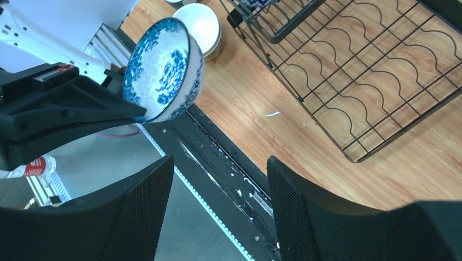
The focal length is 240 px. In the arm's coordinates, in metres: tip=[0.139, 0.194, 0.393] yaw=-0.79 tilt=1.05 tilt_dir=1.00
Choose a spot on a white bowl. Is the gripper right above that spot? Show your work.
White bowl: pixel (164, 74)
Where the gripper would land: (289, 161)
Error right in the image ≈ -0.117 m
Error up in the image ≈ 0.106 m
Image right, in the arm's axes = (cos(yaw), sin(yaw)) = (cos(-0.79), sin(-0.79)) = (0.704, -0.710)
Image up, in the arm's axes = (-sin(yaw), cos(yaw)) = (0.710, 0.704)
Move = error right × image right + error up × image up = -0.117 × (0.704, -0.710) + 0.106 × (0.710, 0.704) = (-0.007, 0.158) m
Goal = tip + move = (0.139, 0.194) + (-0.007, 0.158) = (0.132, 0.352) m
Distance to move = √((-0.007)² + 0.158²) = 0.158 m
Lined up (within 0.02 m)? 0.158 ≥ 0.02, so no
